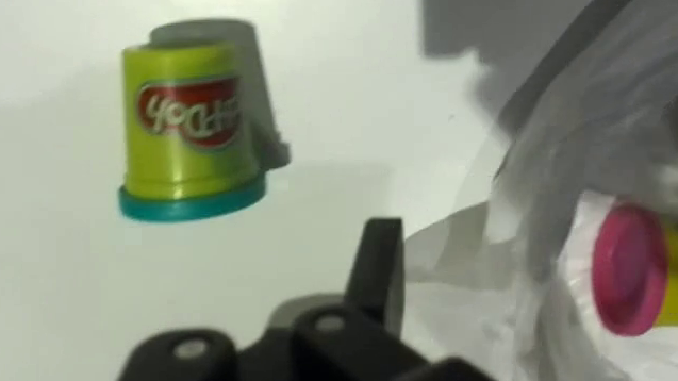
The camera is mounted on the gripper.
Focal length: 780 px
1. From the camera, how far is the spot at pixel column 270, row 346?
Its depth is about 12.3 centimeters.
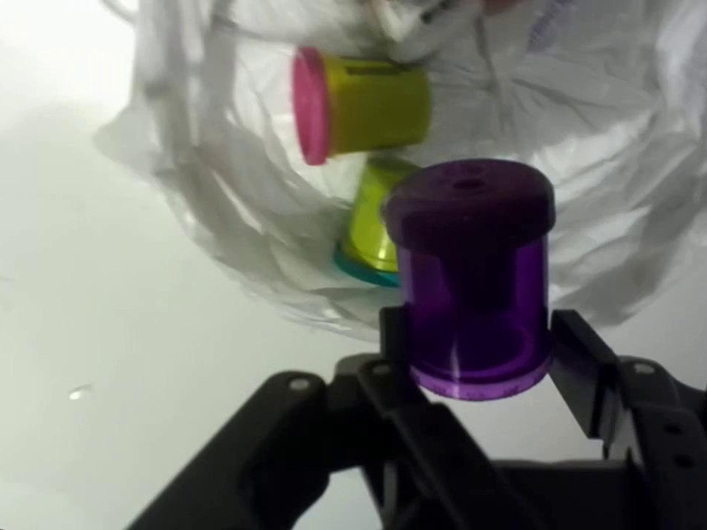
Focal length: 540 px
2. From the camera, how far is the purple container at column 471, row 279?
Its depth is about 14.3 centimeters.
